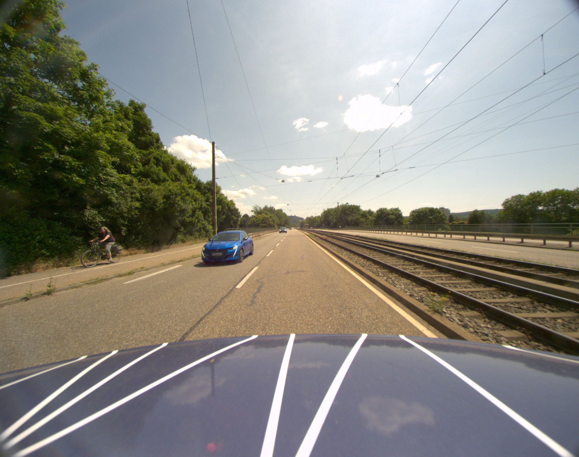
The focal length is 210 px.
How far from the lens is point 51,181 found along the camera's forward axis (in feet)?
26.0

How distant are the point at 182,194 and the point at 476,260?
1783 centimetres

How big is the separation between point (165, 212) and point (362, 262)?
45.7ft

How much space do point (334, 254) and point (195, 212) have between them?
15.2 metres

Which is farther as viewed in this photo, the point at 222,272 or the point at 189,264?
the point at 189,264

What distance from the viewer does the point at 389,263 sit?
29.2 feet

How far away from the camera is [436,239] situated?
21838 millimetres

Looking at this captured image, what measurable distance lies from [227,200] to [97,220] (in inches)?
1137

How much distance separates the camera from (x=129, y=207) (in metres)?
12.0

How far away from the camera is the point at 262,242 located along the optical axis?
23.7 metres

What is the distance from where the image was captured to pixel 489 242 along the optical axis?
17.6 m

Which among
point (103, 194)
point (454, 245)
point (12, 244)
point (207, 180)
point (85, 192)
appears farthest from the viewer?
point (207, 180)

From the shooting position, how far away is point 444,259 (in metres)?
9.77

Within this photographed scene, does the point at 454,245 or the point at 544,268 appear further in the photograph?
the point at 454,245

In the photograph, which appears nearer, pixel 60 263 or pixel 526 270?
pixel 526 270

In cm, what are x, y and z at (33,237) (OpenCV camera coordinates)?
(-963, 34, 817)

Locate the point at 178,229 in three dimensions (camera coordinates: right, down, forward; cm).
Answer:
(-967, 10, 1869)

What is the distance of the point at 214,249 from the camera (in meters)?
9.13

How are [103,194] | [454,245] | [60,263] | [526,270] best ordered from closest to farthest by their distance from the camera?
[526,270] < [60,263] < [103,194] < [454,245]

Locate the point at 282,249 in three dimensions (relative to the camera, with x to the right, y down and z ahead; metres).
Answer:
(-0.54, 1.53, 15.85)

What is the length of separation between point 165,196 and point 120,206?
3.60m

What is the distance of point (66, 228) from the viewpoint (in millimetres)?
9660

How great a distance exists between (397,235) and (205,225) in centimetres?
2517
